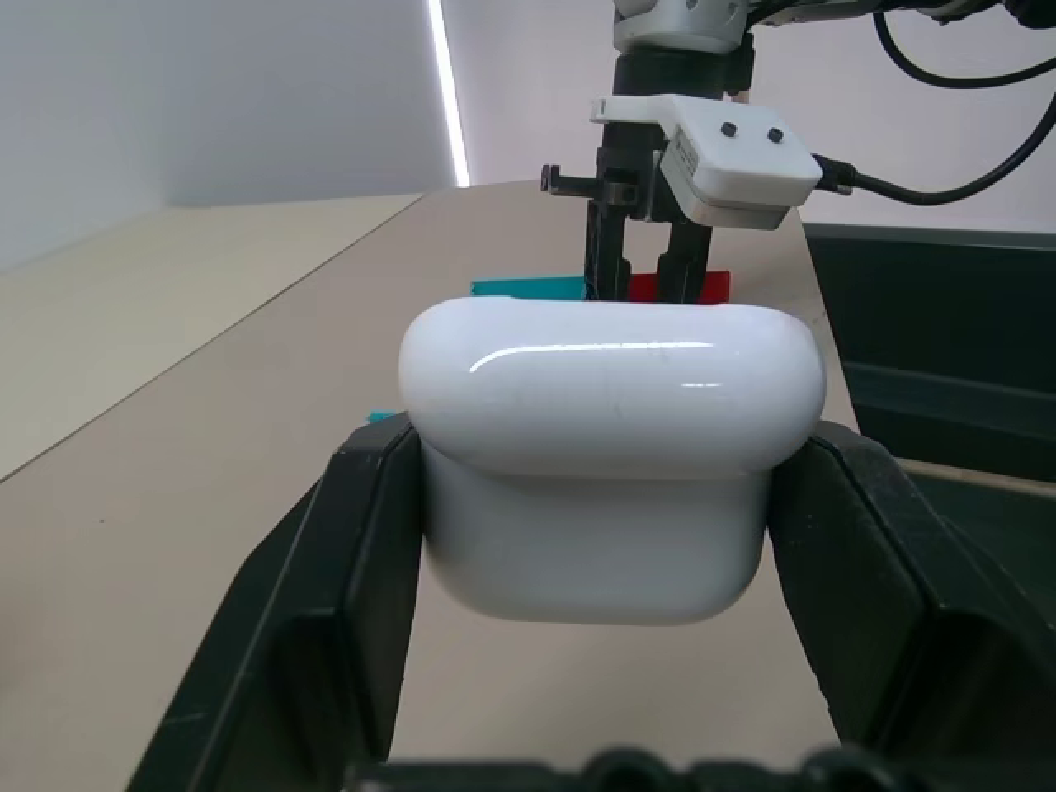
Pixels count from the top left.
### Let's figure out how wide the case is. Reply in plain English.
It measures about 45 mm.

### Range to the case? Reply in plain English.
76 mm or so.

